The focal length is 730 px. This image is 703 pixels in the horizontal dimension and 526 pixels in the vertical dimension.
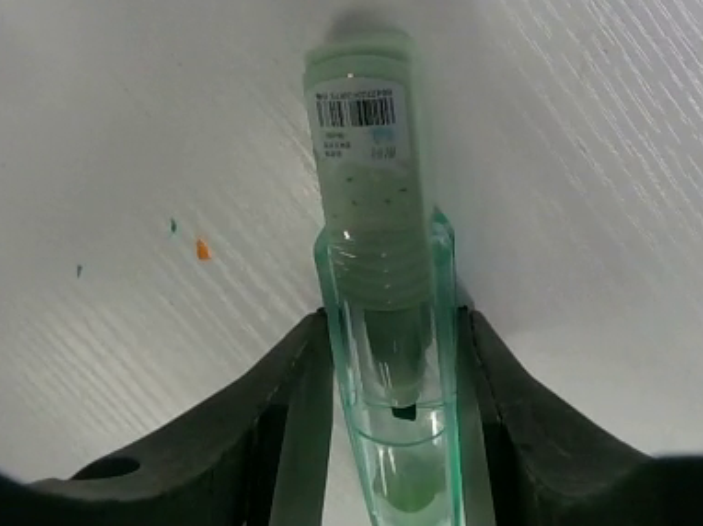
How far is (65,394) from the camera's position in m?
0.182

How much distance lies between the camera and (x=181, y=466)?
0.077 metres

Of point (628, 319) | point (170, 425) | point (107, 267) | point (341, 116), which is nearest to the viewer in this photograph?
point (170, 425)

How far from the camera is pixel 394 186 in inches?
4.87

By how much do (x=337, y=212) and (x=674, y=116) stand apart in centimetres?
6.1

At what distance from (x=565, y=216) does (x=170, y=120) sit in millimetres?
77

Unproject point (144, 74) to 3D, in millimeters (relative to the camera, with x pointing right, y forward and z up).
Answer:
(-39, 139, 35)

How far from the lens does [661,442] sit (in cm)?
15.2

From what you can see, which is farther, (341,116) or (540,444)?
(341,116)

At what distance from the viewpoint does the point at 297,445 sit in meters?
0.101

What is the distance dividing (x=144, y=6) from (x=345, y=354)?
2.94 inches

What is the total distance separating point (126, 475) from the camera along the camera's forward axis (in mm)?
73

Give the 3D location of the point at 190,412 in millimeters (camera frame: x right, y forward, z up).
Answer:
(-20, 97, -19)

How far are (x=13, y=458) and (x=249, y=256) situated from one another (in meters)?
0.094

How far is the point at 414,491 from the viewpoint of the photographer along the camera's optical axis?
0.513 feet

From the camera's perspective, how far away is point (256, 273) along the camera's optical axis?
154 mm

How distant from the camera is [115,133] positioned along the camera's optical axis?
0.479 ft

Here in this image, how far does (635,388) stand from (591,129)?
0.057m

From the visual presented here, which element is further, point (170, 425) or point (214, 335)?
point (214, 335)

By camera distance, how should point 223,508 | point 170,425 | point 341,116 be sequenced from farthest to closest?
point 341,116 → point 170,425 → point 223,508

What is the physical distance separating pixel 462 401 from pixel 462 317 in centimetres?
1.8

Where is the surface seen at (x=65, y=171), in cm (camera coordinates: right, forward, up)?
(-5.8, 15.3, 1.9)

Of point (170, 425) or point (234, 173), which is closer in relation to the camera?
point (170, 425)
